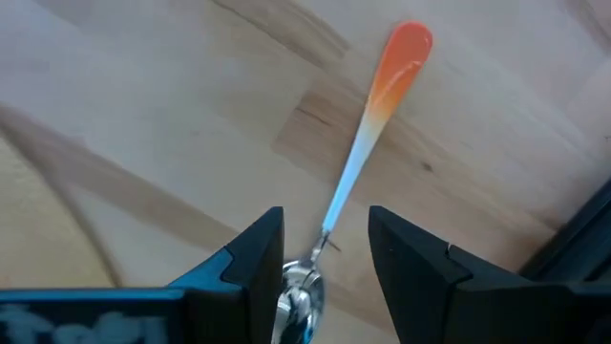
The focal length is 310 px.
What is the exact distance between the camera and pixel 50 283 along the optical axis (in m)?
0.154

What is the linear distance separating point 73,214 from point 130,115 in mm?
57

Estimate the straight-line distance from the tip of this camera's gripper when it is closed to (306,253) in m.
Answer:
0.056

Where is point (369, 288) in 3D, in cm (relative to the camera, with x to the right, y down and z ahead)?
(3.5, 6.3, 16.7)

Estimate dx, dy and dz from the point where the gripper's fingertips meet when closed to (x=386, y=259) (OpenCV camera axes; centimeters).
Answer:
(1.3, 0.8, -1.8)

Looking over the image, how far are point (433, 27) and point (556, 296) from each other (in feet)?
0.392

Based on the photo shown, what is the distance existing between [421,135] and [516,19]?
61 millimetres

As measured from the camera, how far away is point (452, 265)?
0.217 ft

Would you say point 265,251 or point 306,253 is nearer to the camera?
point 265,251

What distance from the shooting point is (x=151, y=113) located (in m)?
0.134

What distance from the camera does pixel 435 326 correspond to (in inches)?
2.63

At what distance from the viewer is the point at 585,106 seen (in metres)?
0.142

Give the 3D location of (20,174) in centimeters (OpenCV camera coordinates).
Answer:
(-12.5, 0.2, 13.6)

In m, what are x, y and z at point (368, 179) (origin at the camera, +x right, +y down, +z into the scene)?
(0.031, 0.004, 0.148)

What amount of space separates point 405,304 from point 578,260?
13.2 centimetres

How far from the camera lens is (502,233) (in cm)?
16.0

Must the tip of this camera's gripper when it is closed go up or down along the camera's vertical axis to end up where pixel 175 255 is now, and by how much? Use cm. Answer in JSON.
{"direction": "down", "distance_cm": 2.4}

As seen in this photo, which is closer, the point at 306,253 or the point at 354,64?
the point at 354,64

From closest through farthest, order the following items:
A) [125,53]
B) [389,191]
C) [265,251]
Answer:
[265,251] < [125,53] < [389,191]

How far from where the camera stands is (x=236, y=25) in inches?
4.93

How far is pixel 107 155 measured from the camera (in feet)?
0.454

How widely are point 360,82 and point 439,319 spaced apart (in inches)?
3.86

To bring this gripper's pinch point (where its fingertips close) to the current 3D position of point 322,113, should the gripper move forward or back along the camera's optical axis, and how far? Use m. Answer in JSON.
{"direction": "forward", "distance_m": 0.028}

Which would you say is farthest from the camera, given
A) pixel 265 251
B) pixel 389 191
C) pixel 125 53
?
pixel 389 191

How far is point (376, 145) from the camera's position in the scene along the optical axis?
14.3cm

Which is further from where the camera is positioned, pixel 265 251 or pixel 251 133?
pixel 251 133

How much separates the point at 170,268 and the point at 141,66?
9.7 cm
